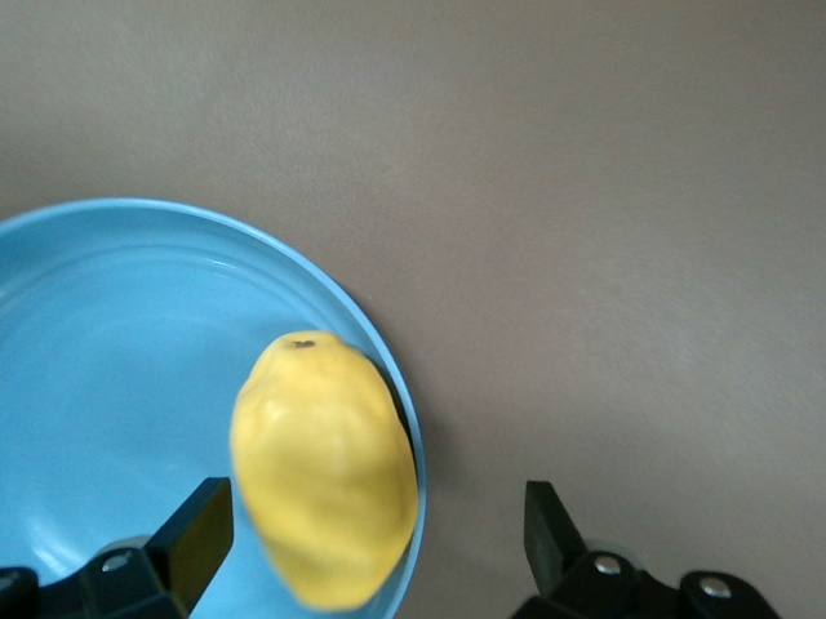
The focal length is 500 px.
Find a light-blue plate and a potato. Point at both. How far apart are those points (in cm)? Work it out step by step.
Light-blue plate: pixel (116, 374), depth ~ 18.8 cm
Potato: pixel (325, 464), depth ~ 14.2 cm
Offset in the image plane ~ 9.0 cm
Depth offset = 18.8 - 14.2 = 4.6 cm
Distance = sqrt(offset in the image plane**2 + depth offset**2) = sqrt(9.0**2 + 4.6**2) = 10.1 cm
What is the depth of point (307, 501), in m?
0.14
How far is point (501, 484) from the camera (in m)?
0.19
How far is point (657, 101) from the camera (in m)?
0.19
